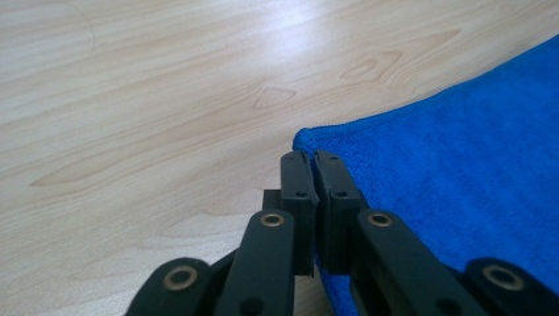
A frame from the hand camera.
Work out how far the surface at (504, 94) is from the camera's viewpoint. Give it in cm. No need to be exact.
21

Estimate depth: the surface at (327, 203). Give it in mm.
80

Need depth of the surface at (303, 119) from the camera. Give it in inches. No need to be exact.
7

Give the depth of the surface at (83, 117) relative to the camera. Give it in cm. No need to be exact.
17

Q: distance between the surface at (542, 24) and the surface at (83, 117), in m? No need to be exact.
0.39

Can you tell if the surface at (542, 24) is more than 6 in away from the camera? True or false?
True

